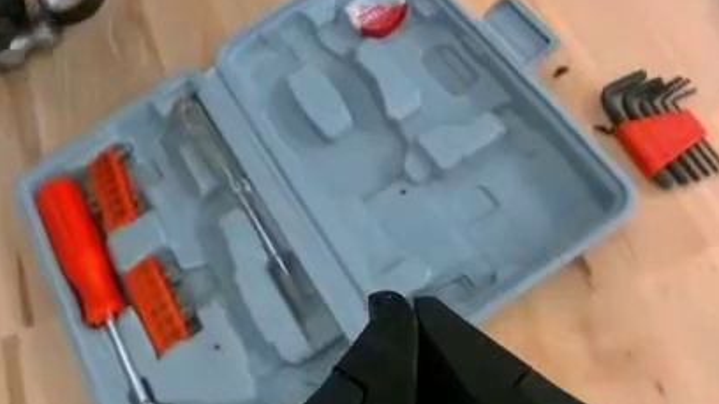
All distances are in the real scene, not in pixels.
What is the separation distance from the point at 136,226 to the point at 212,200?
0.042 metres

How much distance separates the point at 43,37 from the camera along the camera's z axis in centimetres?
38.1

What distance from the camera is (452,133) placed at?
0.293 meters

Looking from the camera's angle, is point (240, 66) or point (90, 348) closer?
point (90, 348)

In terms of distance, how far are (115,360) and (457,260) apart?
0.171m

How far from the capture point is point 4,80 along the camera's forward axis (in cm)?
37.9

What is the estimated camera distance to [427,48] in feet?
1.042

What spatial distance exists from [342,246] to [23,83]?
25.1cm

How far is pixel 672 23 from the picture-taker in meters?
0.299

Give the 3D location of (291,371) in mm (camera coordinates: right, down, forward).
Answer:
(-30, 76, 253)

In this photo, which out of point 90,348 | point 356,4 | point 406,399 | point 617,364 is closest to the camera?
point 406,399

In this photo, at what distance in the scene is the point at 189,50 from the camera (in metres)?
0.357

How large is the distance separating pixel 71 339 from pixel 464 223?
0.203 metres

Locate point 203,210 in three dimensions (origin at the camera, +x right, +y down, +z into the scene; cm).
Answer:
(-8.0, 0.5, 29.3)

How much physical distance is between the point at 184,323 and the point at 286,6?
0.601 ft

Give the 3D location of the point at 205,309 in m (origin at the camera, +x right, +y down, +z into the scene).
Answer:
(-0.074, 0.052, 0.273)

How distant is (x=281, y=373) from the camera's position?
25.3 cm

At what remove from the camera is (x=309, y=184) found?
29.5 cm

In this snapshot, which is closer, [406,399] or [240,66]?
[406,399]

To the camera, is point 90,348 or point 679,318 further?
point 90,348

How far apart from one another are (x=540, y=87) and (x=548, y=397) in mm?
240

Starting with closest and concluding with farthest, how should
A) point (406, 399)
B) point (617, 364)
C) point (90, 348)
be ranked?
point (406, 399) < point (617, 364) < point (90, 348)

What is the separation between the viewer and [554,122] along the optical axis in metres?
0.277
